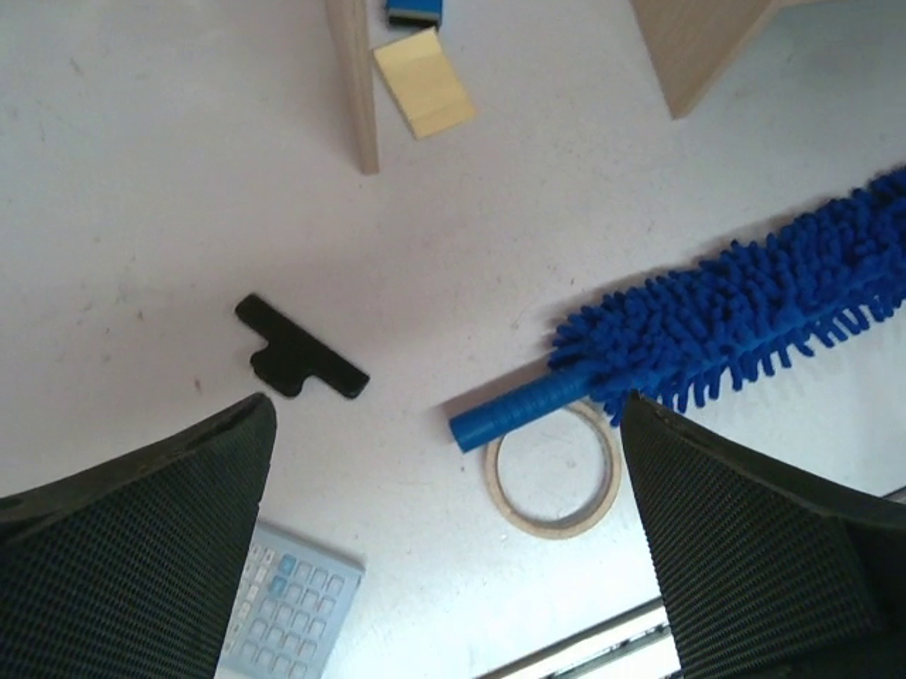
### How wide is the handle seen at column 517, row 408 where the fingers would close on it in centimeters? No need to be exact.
2 cm

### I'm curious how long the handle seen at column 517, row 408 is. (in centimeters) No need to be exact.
9 cm

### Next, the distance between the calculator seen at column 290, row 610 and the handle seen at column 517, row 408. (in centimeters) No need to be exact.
18 cm

